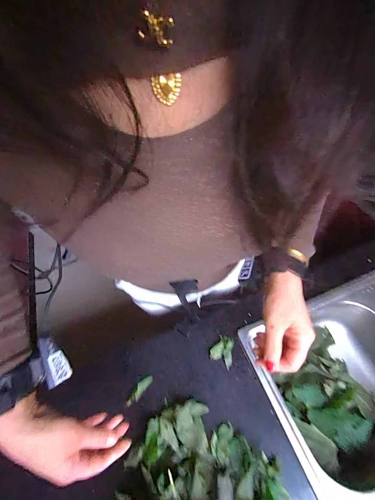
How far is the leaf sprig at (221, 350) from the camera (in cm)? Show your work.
Endpoints: (227, 336), (227, 369)
True size ≈ 7.4 cm
Size in pixels = 369 − 336 = 33 px
Focal length ≈ 220 px
Depth = focal length × true size ÷ size in pixels = 220 × 7.4 ÷ 33 = 49.3 cm
